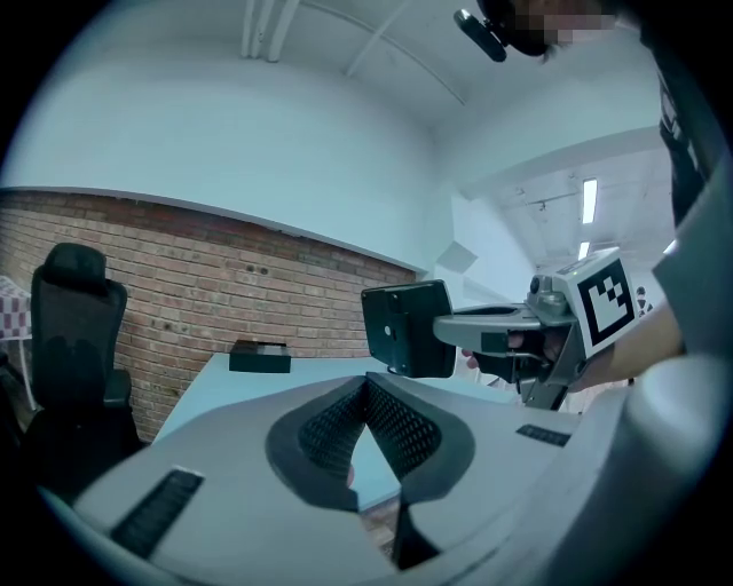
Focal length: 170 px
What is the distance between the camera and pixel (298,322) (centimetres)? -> 87.0 centimetres
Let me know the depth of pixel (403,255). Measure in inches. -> 43.2 inches
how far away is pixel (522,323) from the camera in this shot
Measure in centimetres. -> 11.2 centimetres
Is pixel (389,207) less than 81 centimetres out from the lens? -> nope
